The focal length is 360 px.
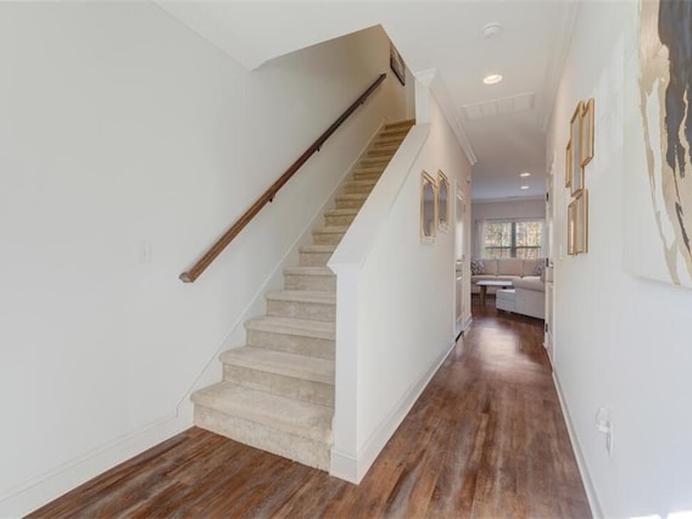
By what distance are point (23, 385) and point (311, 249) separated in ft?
7.16

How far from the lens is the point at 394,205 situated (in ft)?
7.13

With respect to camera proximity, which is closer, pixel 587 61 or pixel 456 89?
pixel 587 61

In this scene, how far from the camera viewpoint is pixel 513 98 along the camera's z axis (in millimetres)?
3310

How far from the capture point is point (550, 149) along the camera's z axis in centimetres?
375

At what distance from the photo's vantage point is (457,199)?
4563 millimetres

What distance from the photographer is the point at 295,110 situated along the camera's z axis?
3219 millimetres

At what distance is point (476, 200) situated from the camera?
988cm

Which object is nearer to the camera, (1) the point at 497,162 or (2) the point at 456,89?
(2) the point at 456,89

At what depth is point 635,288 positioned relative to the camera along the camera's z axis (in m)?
1.12

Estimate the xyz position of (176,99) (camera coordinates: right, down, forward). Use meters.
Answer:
(-1.01, -0.95, 2.06)

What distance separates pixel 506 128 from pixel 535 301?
10.8ft

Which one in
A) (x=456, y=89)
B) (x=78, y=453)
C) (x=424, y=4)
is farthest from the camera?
(x=456, y=89)

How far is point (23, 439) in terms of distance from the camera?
142 cm

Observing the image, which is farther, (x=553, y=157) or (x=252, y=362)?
(x=553, y=157)

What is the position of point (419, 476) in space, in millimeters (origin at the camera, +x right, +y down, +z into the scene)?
(358, 1069, 1777)

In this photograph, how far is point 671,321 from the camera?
862mm

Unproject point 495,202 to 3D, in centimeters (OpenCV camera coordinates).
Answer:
(406, -155, 1000)

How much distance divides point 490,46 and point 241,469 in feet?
9.86

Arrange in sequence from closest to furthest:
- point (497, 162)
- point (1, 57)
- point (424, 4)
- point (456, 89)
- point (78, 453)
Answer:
1. point (1, 57)
2. point (78, 453)
3. point (424, 4)
4. point (456, 89)
5. point (497, 162)

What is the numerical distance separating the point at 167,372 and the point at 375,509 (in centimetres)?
134

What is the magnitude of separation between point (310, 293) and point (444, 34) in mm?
1999

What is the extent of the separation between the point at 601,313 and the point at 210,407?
2090mm
